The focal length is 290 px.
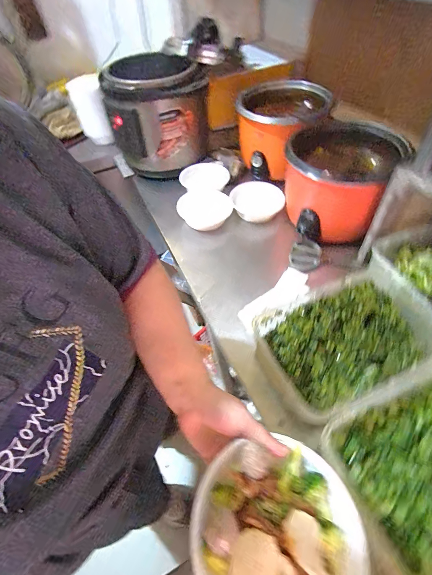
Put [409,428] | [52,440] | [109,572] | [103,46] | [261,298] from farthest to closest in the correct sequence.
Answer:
1. [103,46]
2. [109,572]
3. [261,298]
4. [409,428]
5. [52,440]

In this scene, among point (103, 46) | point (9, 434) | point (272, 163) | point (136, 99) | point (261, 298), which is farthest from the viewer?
point (103, 46)

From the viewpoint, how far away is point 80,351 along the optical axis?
0.821 feet

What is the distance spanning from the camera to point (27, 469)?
222 millimetres

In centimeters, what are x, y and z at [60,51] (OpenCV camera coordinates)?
(-68.9, -105.2, 129.5)

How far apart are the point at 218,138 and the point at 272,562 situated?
1144 millimetres

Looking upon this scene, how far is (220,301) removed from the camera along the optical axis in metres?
0.71

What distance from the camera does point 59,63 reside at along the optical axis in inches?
51.59

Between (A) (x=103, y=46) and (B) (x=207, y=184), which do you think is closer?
(B) (x=207, y=184)

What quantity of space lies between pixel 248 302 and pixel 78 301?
49.2 cm

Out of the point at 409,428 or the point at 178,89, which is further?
the point at 178,89

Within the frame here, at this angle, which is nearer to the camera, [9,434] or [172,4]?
[9,434]

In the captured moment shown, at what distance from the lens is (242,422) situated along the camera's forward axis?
12.69 inches

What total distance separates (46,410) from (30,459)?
0.04m

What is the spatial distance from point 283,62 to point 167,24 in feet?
1.94

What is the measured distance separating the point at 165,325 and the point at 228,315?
0.31 m

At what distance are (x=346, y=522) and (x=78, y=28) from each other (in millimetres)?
1847

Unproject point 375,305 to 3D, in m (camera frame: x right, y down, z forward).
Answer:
(0.318, 0.036, 0.580)

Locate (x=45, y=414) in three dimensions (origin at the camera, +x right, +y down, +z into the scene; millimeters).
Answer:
(-136, 101, 232)

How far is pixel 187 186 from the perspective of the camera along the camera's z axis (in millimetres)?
912

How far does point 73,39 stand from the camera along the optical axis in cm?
129.2

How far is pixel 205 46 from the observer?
0.83 m

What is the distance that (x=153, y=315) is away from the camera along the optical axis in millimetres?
382
